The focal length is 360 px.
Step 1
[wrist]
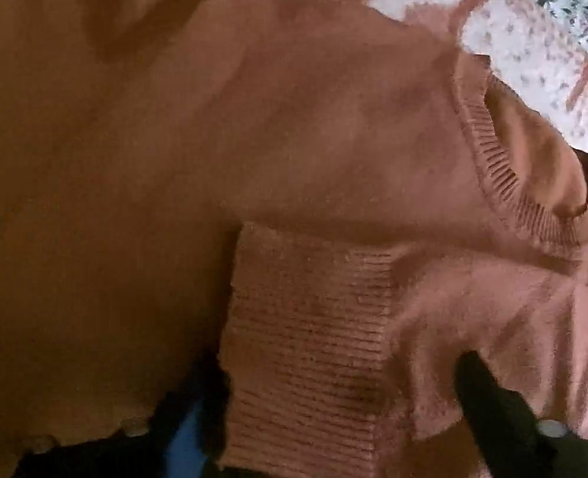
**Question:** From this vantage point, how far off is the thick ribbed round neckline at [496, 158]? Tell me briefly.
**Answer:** Around 0.182 metres.

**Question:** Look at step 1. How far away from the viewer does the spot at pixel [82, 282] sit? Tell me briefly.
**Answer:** Somewhere near 0.109 metres.

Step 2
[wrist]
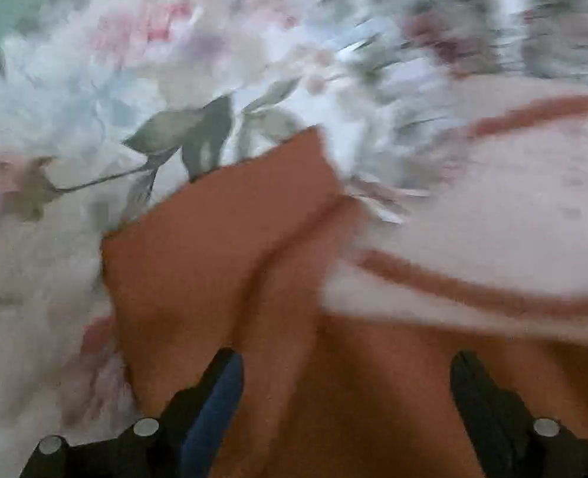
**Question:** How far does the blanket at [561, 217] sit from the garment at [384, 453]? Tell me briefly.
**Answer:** Close to 0.144 metres.

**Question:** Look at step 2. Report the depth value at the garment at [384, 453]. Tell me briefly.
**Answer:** Estimated at 0.121 metres.

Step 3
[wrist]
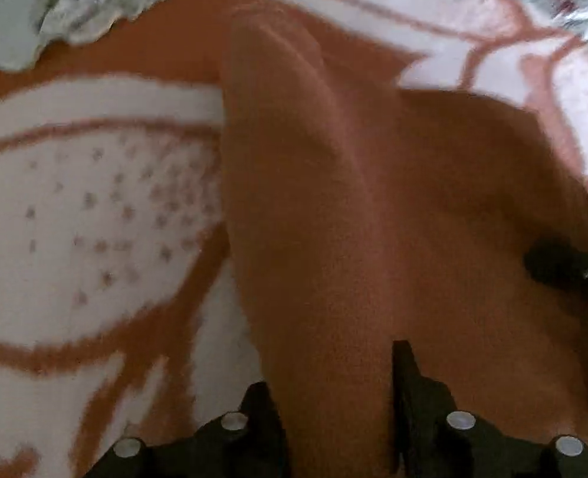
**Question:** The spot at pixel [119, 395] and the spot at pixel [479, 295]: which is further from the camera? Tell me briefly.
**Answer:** The spot at pixel [479, 295] is the farther one.

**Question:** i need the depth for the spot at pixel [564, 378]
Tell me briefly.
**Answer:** Close to 0.136 metres.

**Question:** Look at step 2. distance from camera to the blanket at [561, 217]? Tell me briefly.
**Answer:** Roughly 0.150 metres.

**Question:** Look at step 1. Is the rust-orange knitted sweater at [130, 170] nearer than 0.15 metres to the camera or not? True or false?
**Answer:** True

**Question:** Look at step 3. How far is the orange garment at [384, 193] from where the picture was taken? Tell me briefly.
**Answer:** Depth: 0.181 metres.

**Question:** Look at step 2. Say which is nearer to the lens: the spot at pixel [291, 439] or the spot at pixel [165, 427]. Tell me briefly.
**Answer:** the spot at pixel [165, 427]

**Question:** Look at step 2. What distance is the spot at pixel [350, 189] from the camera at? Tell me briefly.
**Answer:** About 0.204 metres.

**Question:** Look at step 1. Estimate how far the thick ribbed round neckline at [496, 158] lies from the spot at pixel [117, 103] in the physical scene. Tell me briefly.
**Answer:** approx 0.194 metres

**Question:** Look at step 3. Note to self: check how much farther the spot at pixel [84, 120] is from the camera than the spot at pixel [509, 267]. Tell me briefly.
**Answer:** It's 0.035 metres deeper.

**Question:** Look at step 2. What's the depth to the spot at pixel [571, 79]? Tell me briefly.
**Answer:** The camera is 0.166 metres from the spot at pixel [571, 79].

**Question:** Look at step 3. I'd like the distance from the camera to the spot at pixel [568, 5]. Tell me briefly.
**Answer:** It's about 0.274 metres away.

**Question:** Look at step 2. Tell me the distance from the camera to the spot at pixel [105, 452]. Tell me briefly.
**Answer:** 0.070 metres from the camera.

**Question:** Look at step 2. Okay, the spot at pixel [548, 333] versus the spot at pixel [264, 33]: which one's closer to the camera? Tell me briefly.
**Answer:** The spot at pixel [548, 333] is nearer.

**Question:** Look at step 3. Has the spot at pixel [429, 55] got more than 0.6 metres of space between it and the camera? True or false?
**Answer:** False

